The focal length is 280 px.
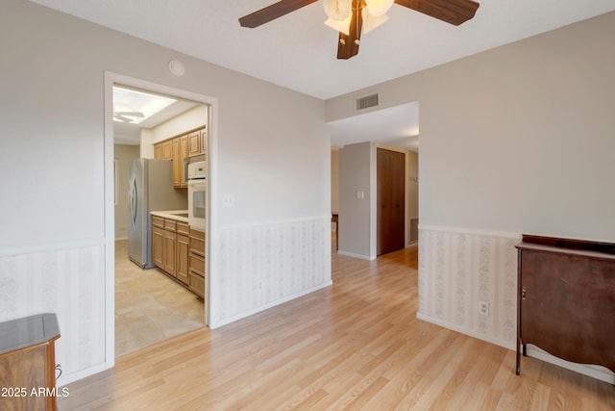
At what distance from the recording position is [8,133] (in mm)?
1646

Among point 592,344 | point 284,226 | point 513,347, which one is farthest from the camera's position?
point 284,226

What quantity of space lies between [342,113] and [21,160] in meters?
2.89

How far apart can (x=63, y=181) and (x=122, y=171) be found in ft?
19.5

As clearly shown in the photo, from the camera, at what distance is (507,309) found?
7.45ft

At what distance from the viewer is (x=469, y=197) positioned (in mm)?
2453

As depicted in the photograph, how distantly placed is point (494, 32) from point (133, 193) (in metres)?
5.18

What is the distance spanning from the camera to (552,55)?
2057 mm

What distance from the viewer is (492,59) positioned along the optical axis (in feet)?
7.57

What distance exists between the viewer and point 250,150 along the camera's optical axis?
111 inches

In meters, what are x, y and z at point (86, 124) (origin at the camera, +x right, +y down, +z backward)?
(-1.50, -0.55, -1.91)

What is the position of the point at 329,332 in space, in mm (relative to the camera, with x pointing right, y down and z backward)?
(195, 1142, -2516)

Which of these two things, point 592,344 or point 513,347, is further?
point 513,347

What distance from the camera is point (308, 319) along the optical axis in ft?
9.13

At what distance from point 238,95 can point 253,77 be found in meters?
0.28

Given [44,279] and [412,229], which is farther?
[412,229]

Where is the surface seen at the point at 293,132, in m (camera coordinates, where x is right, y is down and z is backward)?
(-0.16, -0.85, -3.25)

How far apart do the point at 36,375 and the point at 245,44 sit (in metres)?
2.45

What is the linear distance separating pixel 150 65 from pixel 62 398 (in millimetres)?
2335

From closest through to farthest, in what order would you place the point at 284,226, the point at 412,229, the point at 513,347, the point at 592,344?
the point at 592,344 < the point at 513,347 < the point at 284,226 < the point at 412,229

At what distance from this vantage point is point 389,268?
4559 millimetres

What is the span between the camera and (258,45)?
7.34 feet

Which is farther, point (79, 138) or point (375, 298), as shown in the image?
point (375, 298)
